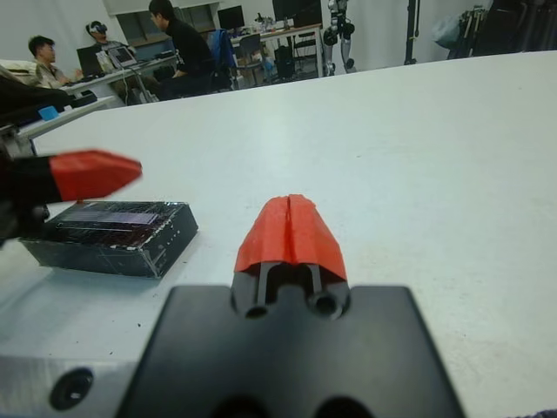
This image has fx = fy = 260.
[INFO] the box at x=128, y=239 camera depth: 6.7in.
